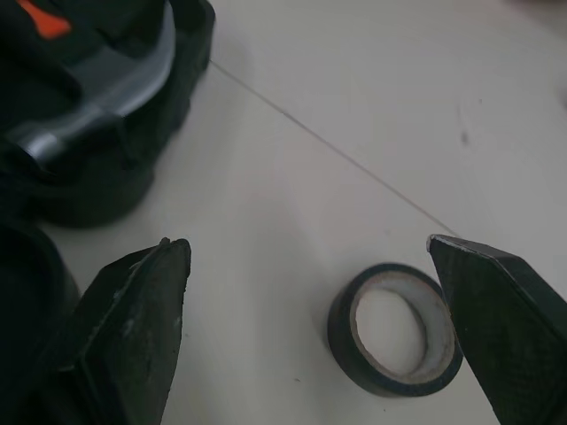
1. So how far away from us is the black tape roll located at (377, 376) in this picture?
approximately 13 cm
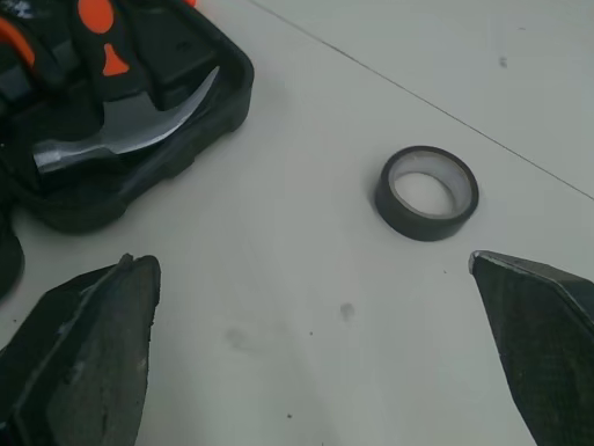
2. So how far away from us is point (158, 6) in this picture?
approximately 26 cm
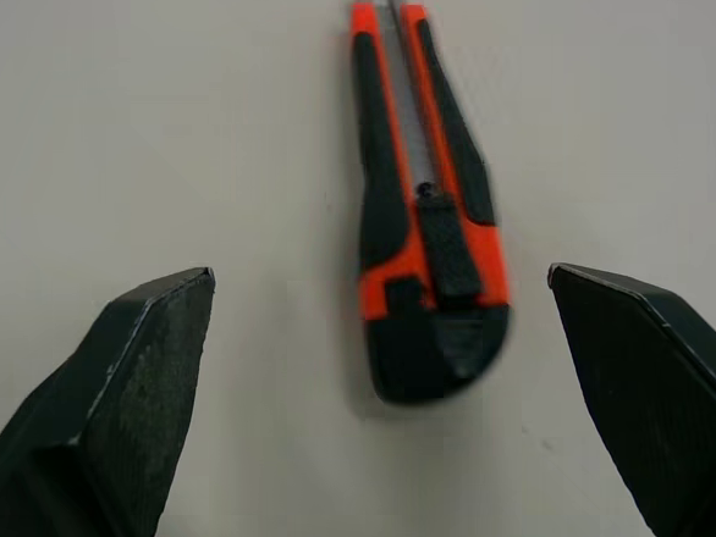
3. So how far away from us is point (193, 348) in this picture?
approximately 9 cm
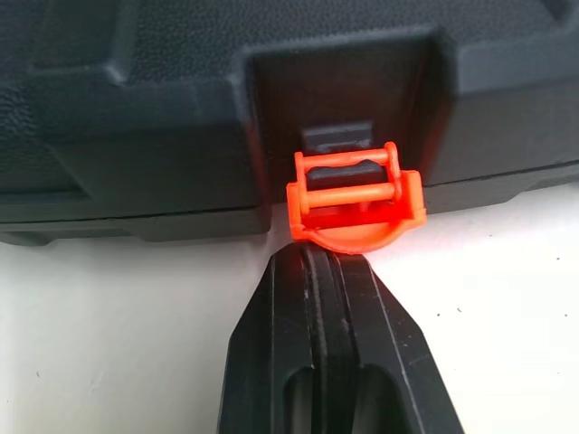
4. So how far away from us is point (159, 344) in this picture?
approximately 10 cm
